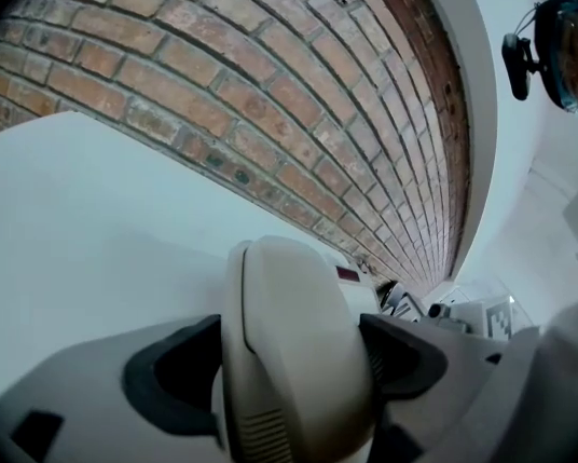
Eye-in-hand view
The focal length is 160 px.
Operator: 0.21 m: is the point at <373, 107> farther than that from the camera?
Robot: Yes.
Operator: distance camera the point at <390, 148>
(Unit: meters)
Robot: ~0.353 m.
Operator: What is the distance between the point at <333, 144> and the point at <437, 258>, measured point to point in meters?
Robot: ~1.421 m.
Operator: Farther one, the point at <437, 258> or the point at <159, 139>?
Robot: The point at <437, 258>.
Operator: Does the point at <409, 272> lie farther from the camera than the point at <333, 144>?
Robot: Yes.
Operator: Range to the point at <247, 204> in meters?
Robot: ~0.336 m.
